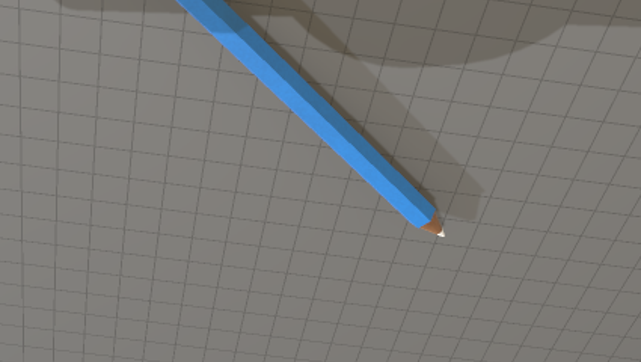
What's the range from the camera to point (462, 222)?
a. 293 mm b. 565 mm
a
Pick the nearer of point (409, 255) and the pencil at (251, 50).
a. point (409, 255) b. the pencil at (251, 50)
b
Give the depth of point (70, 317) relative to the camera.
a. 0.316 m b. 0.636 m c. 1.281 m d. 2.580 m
a
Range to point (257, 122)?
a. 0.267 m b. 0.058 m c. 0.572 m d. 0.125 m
a
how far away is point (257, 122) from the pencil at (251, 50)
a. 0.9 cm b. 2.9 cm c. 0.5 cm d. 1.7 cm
b
